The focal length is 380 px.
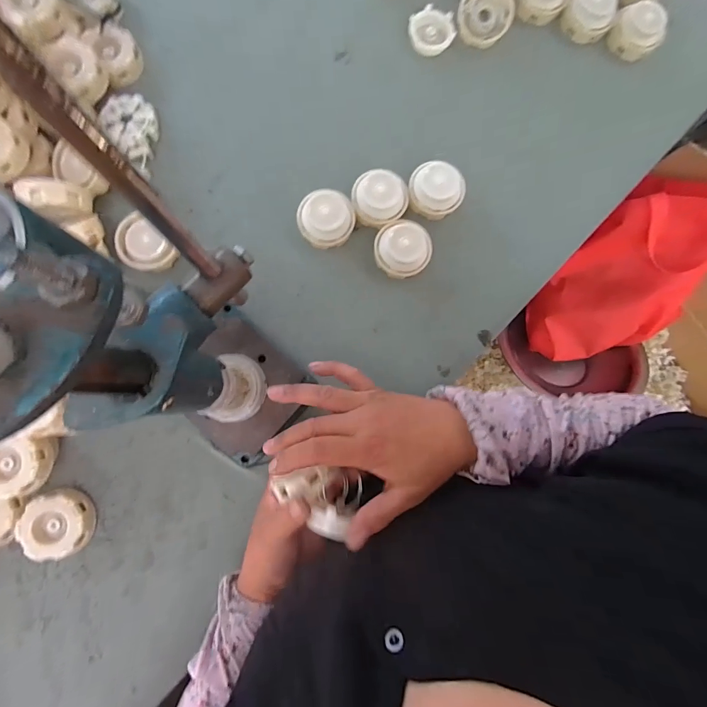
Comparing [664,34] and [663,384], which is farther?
[663,384]

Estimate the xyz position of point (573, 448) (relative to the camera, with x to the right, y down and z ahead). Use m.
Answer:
(0.194, 0.083, 0.334)

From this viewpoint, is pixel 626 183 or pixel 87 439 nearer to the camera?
pixel 87 439

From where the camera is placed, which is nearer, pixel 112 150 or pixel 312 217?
pixel 112 150

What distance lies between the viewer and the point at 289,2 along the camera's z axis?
1.550ft

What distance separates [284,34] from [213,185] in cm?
22.6

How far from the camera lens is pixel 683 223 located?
60.4 cm

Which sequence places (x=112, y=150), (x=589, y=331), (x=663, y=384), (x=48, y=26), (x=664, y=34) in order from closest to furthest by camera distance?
(x=112, y=150)
(x=48, y=26)
(x=664, y=34)
(x=589, y=331)
(x=663, y=384)

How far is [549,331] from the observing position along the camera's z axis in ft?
2.520

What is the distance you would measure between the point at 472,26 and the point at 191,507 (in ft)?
2.125

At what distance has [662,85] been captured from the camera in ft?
1.586

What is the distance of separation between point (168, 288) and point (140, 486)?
26.9 cm

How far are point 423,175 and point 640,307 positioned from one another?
54.2 centimetres

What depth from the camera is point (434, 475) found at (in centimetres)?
30.6

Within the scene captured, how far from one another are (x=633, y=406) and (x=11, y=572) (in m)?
0.609

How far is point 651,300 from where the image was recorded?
686 millimetres

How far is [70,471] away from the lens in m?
0.386

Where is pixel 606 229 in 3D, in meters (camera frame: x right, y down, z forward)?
(0.432, -0.212, 0.648)

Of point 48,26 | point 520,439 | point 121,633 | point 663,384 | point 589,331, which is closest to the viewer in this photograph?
point 520,439

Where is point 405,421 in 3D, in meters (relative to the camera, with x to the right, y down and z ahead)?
(0.043, 0.057, 0.315)

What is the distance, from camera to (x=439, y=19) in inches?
18.26

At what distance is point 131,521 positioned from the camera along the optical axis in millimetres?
385

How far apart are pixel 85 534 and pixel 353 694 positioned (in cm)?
30.8
